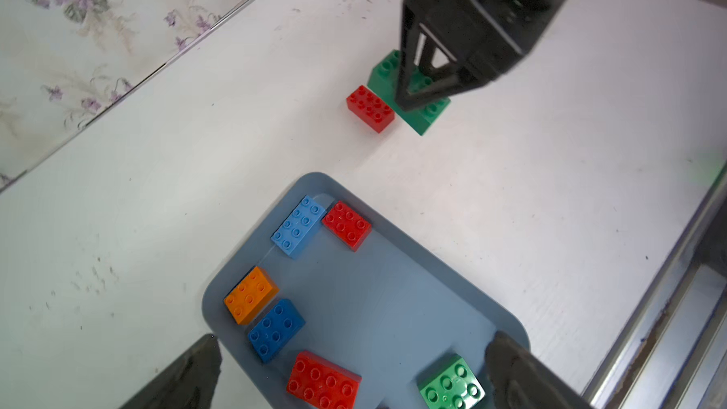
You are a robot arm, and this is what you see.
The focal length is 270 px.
Would a line sliding down from the top of the photo reach the small green brick at x=451, y=391 before the orange brick at x=250, y=295? Answer in JSON.
Answer:
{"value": "no"}
Which half of the photo would you search to find the orange brick at x=250, y=295, left or right? Answer in JSON.
Answer:
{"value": "left"}
